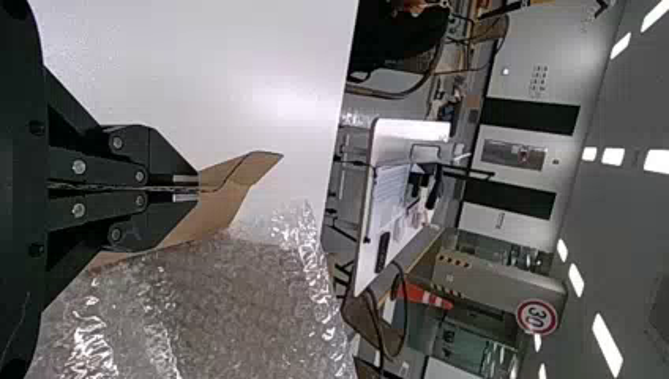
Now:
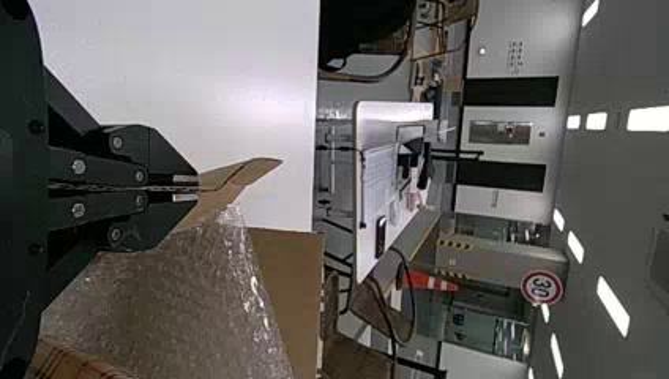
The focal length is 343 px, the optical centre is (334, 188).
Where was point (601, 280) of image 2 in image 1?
[599, 317]
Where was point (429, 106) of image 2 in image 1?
[447, 125]
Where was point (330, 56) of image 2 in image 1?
[355, 68]
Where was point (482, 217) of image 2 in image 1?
[485, 237]
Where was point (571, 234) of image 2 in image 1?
[573, 267]
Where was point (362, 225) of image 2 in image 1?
[366, 239]
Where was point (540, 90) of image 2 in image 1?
[559, 118]
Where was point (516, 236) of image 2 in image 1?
[517, 260]
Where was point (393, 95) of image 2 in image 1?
[412, 109]
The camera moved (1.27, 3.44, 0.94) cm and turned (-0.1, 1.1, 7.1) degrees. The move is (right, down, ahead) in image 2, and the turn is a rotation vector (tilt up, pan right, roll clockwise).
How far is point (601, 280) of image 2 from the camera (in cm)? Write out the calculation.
Same point in image 1: (599, 317)
Lens distortion: small
Corrected for the turn = (599, 317) rotated by (0.1, -1.1, -7.1) degrees = (602, 282)
Disparity in y = 282 − 280 = 2 px, too small to triangulate
Estimated depth ≈ 482.9 cm
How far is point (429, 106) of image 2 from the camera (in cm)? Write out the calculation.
Same point in image 1: (447, 125)
Lens distortion: small
Corrected for the turn = (447, 125) rotated by (0.1, -1.1, -7.1) degrees = (431, 112)
Disparity in y = 112 − 106 = 6 px, too small to triangulate
Estimated depth ≈ 184.6 cm
